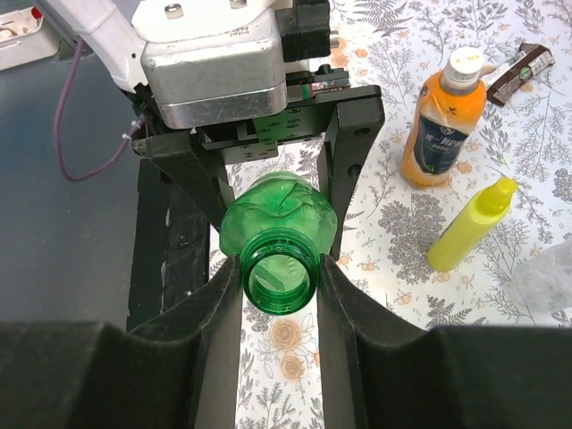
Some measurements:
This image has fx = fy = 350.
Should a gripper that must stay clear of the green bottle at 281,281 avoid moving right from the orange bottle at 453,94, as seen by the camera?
no
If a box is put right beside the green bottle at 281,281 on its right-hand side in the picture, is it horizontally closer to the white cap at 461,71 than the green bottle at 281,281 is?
yes
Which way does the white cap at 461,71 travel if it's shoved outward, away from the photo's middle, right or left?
right
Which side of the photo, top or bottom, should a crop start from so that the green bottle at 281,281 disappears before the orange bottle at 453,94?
bottom
